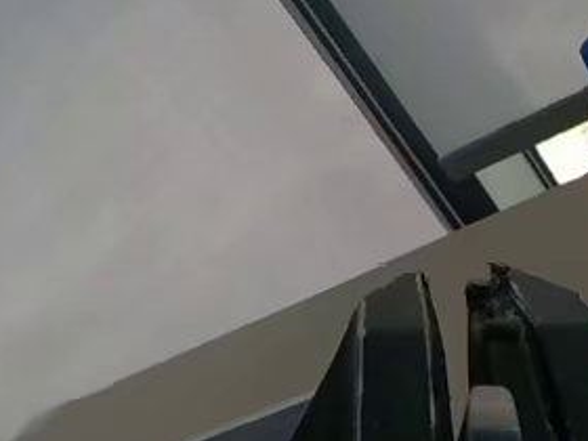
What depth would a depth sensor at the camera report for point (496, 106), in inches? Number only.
30.1
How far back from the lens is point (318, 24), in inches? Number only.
31.4
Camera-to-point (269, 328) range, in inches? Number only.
28.6
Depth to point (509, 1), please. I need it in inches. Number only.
27.6
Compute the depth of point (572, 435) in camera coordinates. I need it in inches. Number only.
2.5
